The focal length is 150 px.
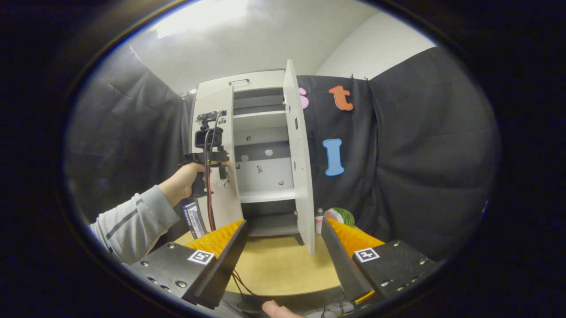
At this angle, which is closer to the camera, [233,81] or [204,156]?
[204,156]

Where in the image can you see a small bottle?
(319,220)

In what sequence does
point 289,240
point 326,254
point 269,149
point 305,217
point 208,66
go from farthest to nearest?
point 208,66
point 269,149
point 289,240
point 326,254
point 305,217

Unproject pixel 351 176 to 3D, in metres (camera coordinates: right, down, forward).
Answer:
(0.524, 0.123, 1.005)

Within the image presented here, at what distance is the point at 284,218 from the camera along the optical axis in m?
0.834

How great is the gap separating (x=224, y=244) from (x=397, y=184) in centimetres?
118.3

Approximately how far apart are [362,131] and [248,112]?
85.6cm

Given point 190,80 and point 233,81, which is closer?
point 233,81

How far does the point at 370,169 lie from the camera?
3.302ft

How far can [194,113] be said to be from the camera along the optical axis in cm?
56.6

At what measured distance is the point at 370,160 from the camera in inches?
39.29

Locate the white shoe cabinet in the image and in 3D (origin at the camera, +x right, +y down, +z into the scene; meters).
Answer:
(261,145), at (-0.150, -0.123, 0.919)

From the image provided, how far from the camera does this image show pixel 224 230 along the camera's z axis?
0.116m

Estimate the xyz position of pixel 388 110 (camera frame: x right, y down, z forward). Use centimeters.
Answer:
(81.1, -46.1, 80.9)

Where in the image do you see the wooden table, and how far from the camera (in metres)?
(274,265), 0.497 metres

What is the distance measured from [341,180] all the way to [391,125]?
64.3 cm

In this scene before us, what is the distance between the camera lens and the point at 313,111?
98.5 cm

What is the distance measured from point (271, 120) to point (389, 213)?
49.74 inches

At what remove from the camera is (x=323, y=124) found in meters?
0.983

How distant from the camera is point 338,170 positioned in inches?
39.80
